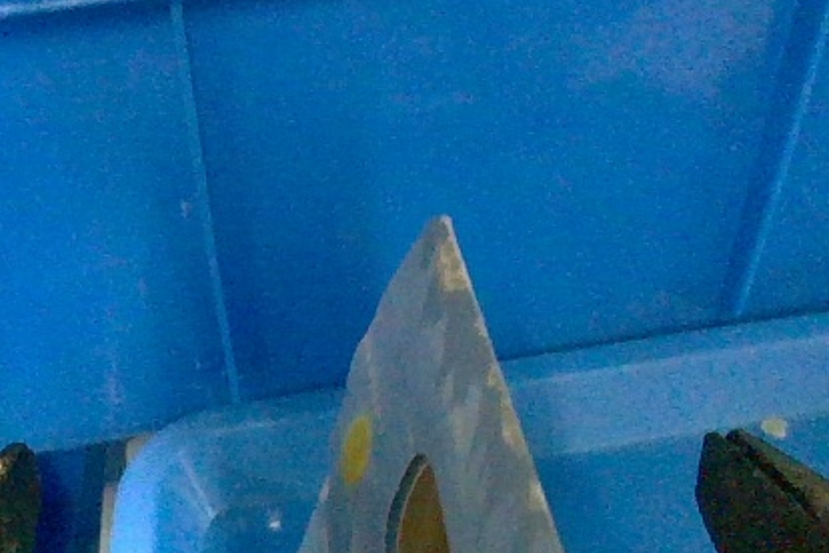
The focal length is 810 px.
offset to the bag seen at (447, 471), gripper frame (inches; use signs: + is left and up and forward) ... [-0.5, -0.5, 0.5]
